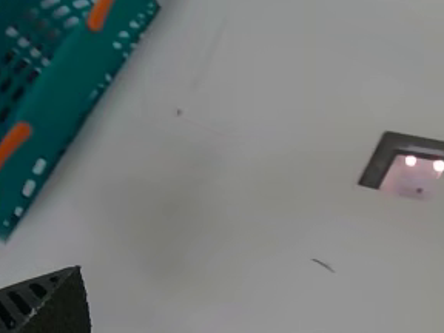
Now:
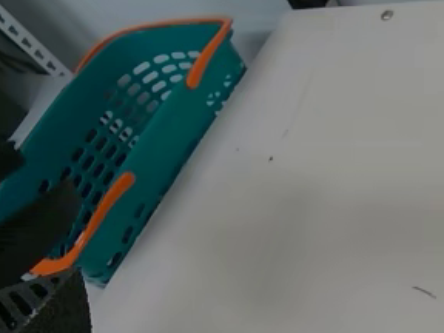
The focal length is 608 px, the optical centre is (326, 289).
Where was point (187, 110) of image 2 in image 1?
[90, 54]
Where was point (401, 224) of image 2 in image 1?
[306, 190]
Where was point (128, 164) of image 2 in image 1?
[24, 113]
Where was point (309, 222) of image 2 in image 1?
[213, 184]
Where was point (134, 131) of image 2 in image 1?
[44, 72]
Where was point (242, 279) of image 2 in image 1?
[144, 243]
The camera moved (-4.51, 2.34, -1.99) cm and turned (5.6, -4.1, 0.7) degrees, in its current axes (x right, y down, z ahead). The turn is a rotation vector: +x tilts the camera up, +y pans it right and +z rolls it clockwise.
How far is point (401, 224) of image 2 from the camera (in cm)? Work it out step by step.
Same point in image 1: (306, 190)
Lens distortion: small
Without the rotation = (306, 190) rotated by (-5.6, 4.1, -0.7) degrees = (349, 250)
Shift in x = 349 - 401 = -52 px
Pixels from centre = 349 - 326 = 23 px
Depth = (focal length · move right - pixels from centre · move ahead) / shift = (608 · (-4.51) - 23 · (-1.99)) / (-52) = (-2742.08 - (-45.77)) / (-52) = -2696.31 / (-52) = 51.9 cm
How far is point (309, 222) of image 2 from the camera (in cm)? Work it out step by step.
Same point in image 1: (213, 184)
Lens distortion: small
Without the rotation = (213, 184) rotated by (-5.6, 4.1, -0.7) degrees = (258, 246)
Shift in x = 258 - 309 = -51 px
Pixels from centre = 258 - 326 = -68 px
Depth = (focal length · move right - pixels from centre · move ahead) / shift = (608 · (-4.51) - (-68) · (-1.99)) / (-51) = (-2742.08 - 135.32) / (-51) = -2877.4 / (-51) = 56.4 cm
